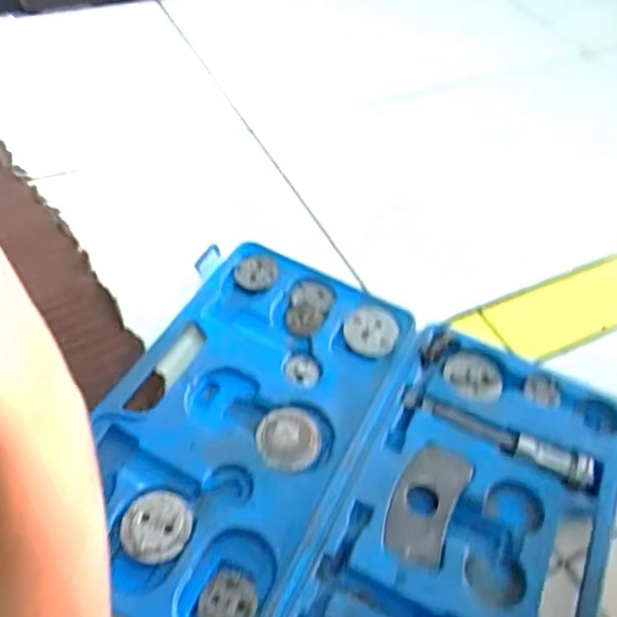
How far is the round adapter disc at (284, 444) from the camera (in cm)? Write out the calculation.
Edges: (255, 439), (321, 439)
Actual size ≈ 5.4 cm
Size in pixels = 321 - 255 = 66 px
Focal length ≈ 600 px
Distance = focal length · actual size / size in pixels = 600 · 5.4 / 66 = 49.1 cm
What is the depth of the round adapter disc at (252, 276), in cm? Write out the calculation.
Edges: (233, 273), (277, 273)
Actual size ≈ 4.4 cm
Size in pixels = 277 - 233 = 44 px
Distance = focal length · actual size / size in pixels = 600 · 4.4 / 44 = 60.0 cm
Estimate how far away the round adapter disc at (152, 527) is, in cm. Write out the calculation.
Edges: (156, 490), (156, 564)
Actual size ≈ 5.4 cm
Size in pixels = 564 - 490 = 74 px
Distance = focal length · actual size / size in pixels = 600 · 5.4 / 74 = 43.8 cm
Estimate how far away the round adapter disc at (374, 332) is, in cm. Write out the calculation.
Edges: (342, 332), (399, 332)
Actual size ≈ 5.4 cm
Size in pixels = 399 - 342 = 57 px
Distance = focal length · actual size / size in pixels = 600 · 5.4 / 57 = 56.8 cm
